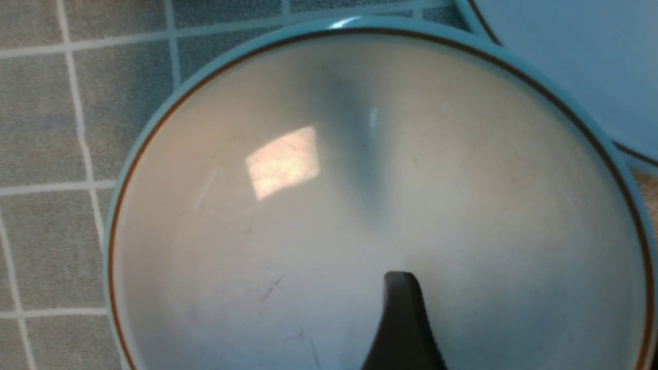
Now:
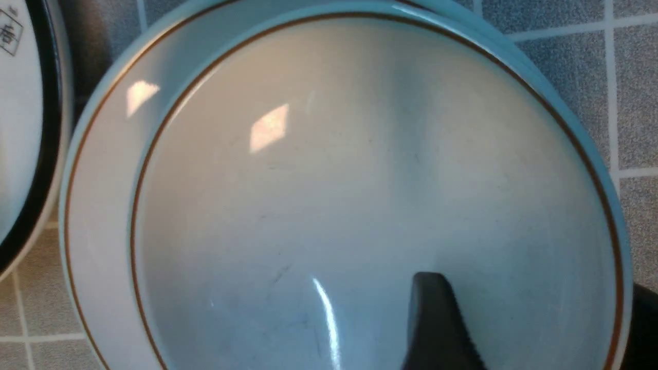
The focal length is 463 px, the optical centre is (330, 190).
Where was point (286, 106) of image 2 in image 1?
out of view
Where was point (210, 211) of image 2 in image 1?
out of view
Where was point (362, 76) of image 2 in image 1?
out of view
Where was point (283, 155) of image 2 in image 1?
out of view
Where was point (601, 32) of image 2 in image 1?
out of view
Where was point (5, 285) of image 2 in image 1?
out of view
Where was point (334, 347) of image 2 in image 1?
out of view
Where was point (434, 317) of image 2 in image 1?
on the gripper
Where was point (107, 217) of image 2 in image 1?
out of view
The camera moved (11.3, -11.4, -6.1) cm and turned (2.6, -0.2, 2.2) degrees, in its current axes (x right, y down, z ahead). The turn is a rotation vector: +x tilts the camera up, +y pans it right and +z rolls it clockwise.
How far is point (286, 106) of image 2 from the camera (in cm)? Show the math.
Same point in image 1: out of view, so can't triangulate
Depth ≈ 15.5 cm
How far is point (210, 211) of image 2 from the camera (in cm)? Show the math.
Same point in image 1: out of view, so can't triangulate
Depth ≈ 16.6 cm
